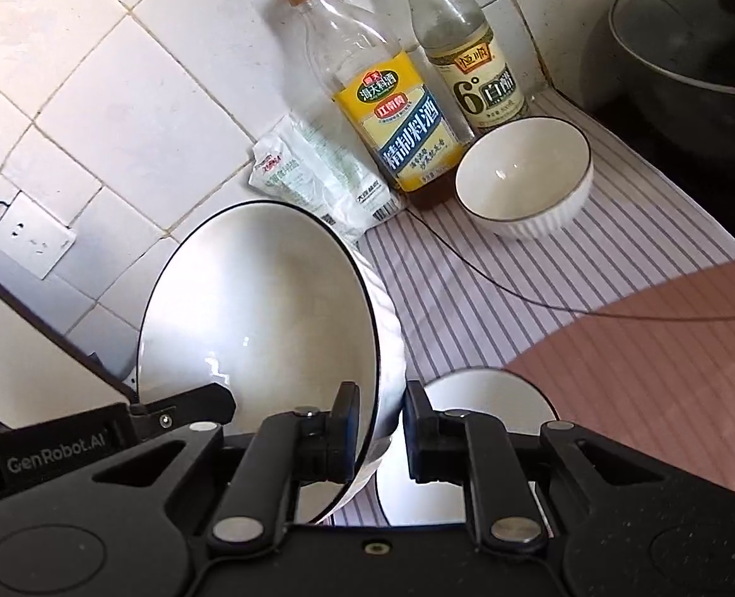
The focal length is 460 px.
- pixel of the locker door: no locker door in view
